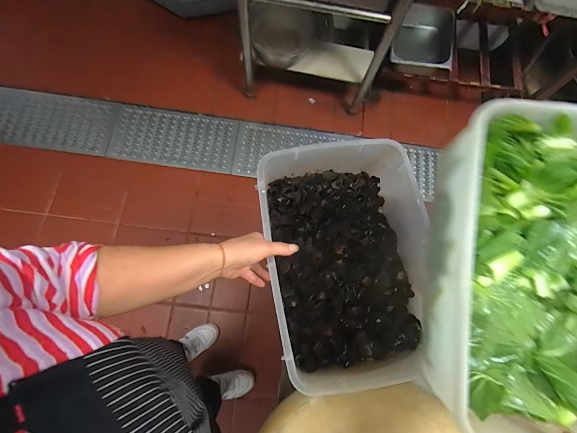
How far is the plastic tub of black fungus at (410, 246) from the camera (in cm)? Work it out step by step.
Edge pixels: (335, 141), (363, 390)
Physical size ≈ 41.3 cm
Size in the image = sqrt((363 - 335)^2 + (390 - 141)^2) = 251 px
Focal length ≈ 300 px
Depth = focal length * physical size / size in the image = 300 * 41.3 / 251 = 49.4 cm
